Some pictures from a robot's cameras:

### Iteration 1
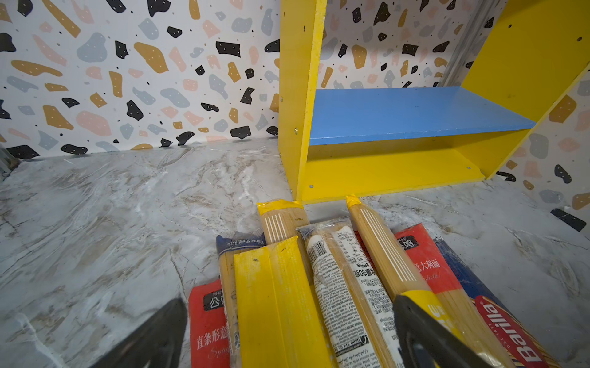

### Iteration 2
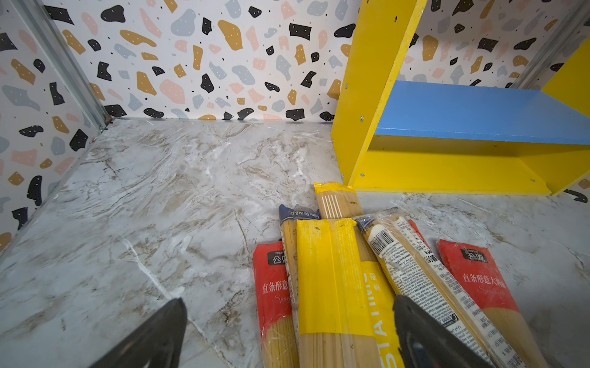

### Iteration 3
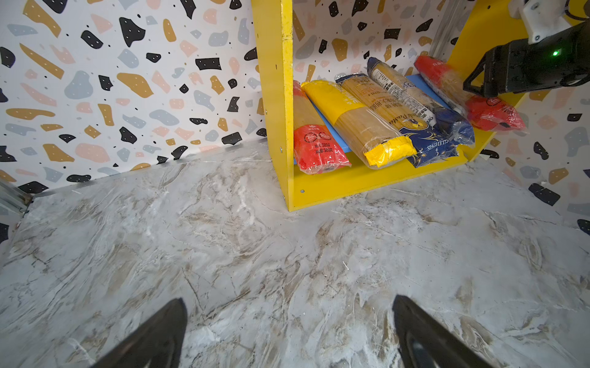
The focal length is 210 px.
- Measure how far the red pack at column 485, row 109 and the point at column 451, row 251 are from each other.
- 249 millimeters
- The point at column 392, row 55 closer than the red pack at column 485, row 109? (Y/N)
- N
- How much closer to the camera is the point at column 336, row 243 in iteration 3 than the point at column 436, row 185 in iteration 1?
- 73 millimeters
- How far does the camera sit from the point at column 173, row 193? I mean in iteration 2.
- 405 millimeters
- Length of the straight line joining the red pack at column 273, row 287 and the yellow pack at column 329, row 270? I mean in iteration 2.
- 81 millimeters
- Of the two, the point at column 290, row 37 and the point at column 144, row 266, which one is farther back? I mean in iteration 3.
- the point at column 144, row 266
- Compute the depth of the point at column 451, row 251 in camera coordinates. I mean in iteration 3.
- 403 millimeters
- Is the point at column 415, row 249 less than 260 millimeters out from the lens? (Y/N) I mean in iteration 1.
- N
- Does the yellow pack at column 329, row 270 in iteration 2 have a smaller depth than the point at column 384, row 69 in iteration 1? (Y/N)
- Y
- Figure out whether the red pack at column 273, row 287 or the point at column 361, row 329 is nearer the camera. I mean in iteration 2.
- the point at column 361, row 329
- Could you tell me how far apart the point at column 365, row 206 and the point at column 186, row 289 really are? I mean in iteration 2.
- 345 millimeters
